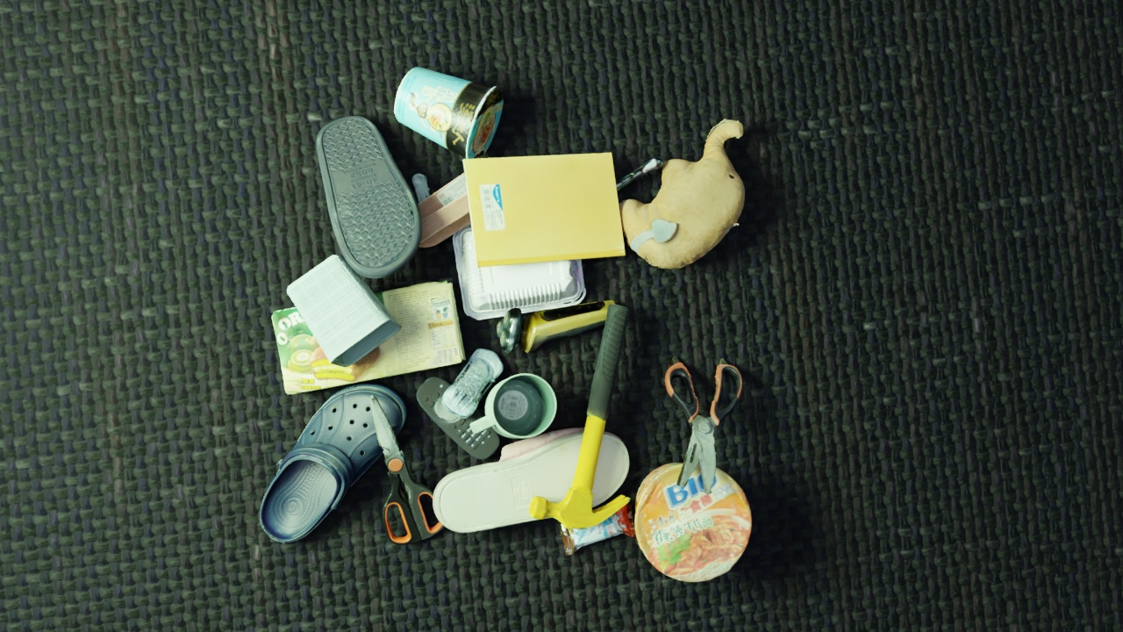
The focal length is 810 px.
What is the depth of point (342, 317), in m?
0.97
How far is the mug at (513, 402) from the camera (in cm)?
106.3
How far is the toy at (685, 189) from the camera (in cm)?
109.9
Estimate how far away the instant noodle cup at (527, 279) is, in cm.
110.1
